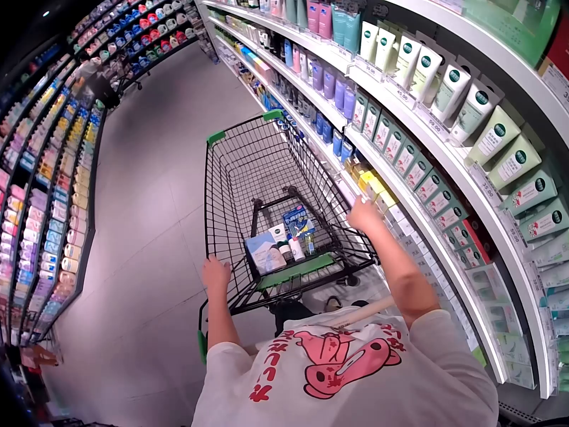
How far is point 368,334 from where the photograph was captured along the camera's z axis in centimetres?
34.5

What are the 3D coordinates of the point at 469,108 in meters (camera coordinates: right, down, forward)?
(0.344, -0.208, 0.269)

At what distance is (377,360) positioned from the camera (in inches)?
8.78

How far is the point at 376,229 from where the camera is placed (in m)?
0.417

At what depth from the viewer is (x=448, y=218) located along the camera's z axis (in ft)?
1.560

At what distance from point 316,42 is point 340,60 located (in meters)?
0.146

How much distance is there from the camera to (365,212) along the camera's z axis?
0.453 metres

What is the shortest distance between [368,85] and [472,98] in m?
0.295

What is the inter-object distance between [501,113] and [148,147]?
284.1cm

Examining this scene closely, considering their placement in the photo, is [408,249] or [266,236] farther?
[266,236]

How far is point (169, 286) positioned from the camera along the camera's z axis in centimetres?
146.2

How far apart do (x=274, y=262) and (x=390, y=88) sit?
2.570ft

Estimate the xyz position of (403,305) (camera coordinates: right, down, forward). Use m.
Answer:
(0.216, 0.169, 0.334)

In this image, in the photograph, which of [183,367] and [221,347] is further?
[183,367]

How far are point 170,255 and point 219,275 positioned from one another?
1.258 meters

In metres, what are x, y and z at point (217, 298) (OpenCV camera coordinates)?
(-0.155, 0.189, 0.455)

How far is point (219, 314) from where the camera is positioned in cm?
43.4

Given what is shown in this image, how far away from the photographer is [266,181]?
1108 mm

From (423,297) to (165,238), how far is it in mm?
1752

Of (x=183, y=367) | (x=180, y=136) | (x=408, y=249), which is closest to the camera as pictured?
(x=408, y=249)

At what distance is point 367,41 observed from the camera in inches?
15.69

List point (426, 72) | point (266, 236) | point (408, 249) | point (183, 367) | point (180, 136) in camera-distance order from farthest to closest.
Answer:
point (180, 136) → point (183, 367) → point (266, 236) → point (408, 249) → point (426, 72)

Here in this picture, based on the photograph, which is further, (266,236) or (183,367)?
(183,367)
